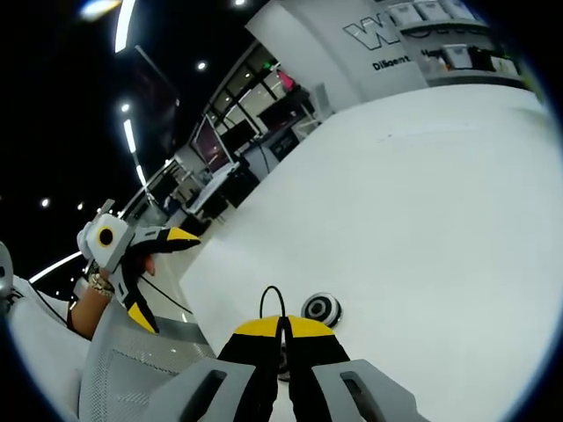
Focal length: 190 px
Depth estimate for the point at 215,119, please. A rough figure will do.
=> ~400 cm.
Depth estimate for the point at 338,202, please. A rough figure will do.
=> ~33 cm.
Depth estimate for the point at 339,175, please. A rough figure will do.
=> ~40 cm.
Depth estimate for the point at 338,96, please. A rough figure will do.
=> ~171 cm.
